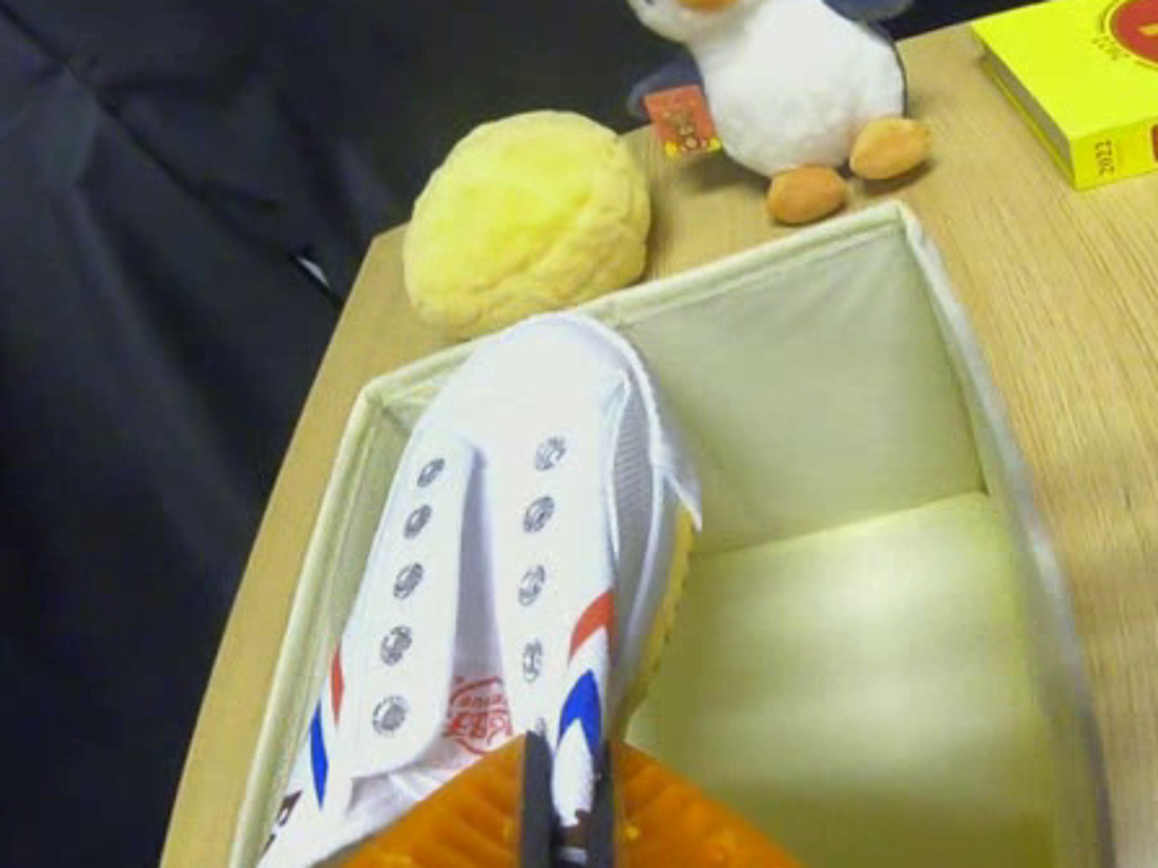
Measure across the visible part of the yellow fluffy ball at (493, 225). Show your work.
True span ≈ 16.1 cm
Edges: (403, 256), (651, 173)
Span in the image = √((651 − 403)² + (256 − 173)²) = 262 px
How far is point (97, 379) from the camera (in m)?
0.911
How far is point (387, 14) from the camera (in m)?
0.764
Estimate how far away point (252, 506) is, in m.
1.026
